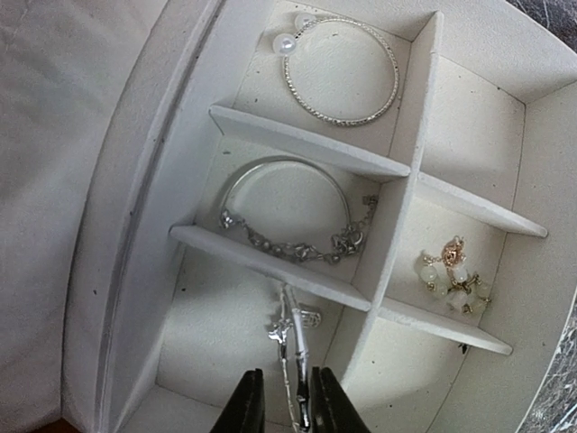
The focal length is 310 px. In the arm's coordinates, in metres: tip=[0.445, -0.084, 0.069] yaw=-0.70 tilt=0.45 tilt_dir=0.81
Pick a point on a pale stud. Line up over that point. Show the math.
Pale stud: at (285, 42)
Where the gripper would land: (284, 336)
Offset right in the image ≈ 0.002 m
Offset up in the image ≈ 0.135 m
Image right, in the arm's axes = (cos(yaw), sin(yaw)) = (cos(-0.70), sin(-0.70)) = (0.765, -0.644)
Image up, in the arm's axes = (-sin(yaw), cos(yaw)) = (0.644, 0.765)
Move = offset right × image right + offset up × image up = 0.002 × (0.765, -0.644) + 0.135 × (0.644, 0.765) = (0.088, 0.102) m
Goal = tip + move = (0.445, -0.084) + (0.088, 0.102) = (0.533, 0.018) m
Distance to move = √(0.088² + 0.102²) = 0.135 m
Already lined up (within 0.02 m)? 0.135 ≥ 0.02, so no
